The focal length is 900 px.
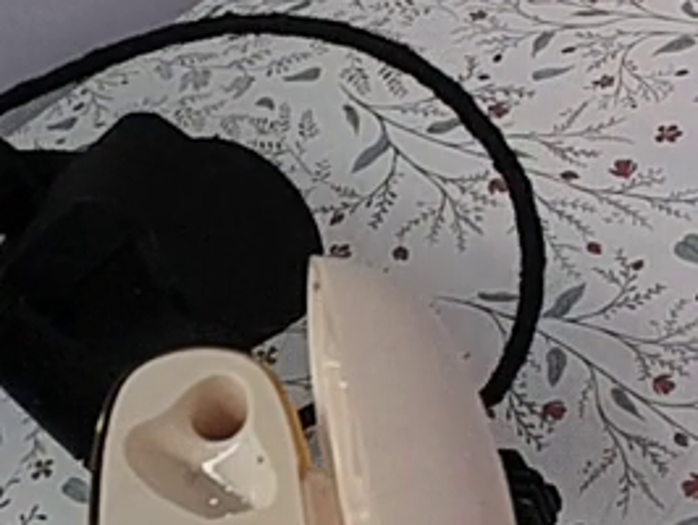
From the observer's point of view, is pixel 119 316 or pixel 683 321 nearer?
pixel 119 316

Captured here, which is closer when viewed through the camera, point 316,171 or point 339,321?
point 339,321

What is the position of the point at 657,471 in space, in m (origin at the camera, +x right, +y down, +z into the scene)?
(0.135, 0.090, 0.368)

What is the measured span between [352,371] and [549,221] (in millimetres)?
425

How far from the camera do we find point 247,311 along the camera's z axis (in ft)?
0.749

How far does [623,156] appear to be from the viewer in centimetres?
51.3

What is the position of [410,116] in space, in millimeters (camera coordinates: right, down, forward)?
(43, -98, 603)

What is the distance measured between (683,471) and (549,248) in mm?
155

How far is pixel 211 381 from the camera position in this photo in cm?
9.8

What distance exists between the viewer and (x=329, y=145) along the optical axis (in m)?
0.608

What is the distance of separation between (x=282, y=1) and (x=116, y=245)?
0.617 m

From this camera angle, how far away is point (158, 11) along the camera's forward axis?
0.884m

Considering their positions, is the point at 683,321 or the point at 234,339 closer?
the point at 234,339

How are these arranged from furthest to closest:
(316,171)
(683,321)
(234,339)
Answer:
1. (316,171)
2. (683,321)
3. (234,339)

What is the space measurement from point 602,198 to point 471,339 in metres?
0.118

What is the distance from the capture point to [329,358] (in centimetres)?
8.6

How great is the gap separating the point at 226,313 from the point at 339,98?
442 millimetres

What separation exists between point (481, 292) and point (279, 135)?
227mm

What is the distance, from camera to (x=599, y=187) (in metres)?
0.501

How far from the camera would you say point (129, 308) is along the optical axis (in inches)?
8.85

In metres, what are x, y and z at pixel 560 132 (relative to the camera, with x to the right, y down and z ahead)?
(0.132, -0.079, 0.545)

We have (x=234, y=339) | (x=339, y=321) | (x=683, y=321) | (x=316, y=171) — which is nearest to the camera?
(x=339, y=321)

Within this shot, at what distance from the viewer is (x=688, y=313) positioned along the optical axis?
42.1 cm
